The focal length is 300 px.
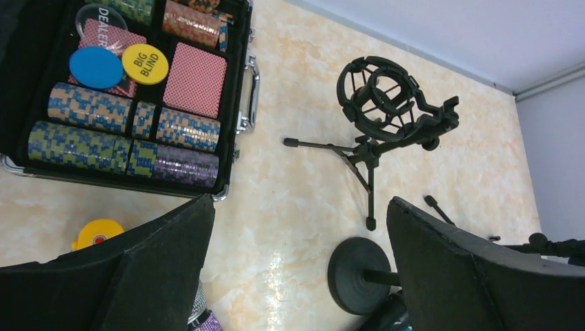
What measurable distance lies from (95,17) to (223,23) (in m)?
0.144

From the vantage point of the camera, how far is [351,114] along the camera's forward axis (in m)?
0.292

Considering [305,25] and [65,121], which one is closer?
[65,121]

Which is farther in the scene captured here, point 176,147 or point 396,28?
point 396,28

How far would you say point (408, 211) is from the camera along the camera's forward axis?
12.0cm

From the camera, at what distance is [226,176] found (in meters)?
0.352

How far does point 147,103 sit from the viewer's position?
32.7 cm

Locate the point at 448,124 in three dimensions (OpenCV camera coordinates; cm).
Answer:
(16.2, -4.4, 31.8)

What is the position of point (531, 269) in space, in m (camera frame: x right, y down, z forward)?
(0.050, 0.022, 0.063)

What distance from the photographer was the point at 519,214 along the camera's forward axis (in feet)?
2.261

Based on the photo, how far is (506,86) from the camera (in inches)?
32.78

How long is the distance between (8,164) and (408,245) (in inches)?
13.42

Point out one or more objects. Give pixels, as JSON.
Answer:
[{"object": "shock mount", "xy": [383, 93]}]

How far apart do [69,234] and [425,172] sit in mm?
556

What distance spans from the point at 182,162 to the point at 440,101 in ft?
1.851

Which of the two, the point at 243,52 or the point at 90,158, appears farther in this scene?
the point at 243,52

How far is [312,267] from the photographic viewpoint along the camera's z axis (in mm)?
418

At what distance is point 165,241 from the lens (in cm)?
9.7
